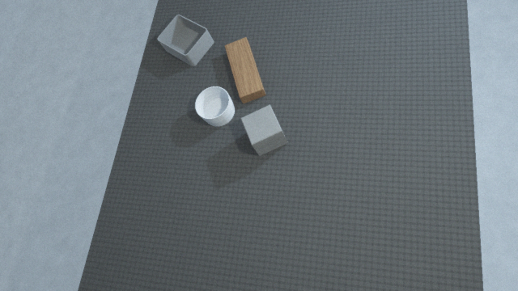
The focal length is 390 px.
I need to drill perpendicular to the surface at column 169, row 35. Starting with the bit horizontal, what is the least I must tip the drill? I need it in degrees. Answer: 0
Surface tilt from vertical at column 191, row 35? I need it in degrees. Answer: 89
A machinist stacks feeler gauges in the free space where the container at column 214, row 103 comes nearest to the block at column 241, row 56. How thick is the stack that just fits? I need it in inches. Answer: 0.6
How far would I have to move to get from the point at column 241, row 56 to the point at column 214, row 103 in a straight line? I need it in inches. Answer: 4.1
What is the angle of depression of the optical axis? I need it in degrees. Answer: 64
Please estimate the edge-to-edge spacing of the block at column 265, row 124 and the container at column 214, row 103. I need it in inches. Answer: 1.7
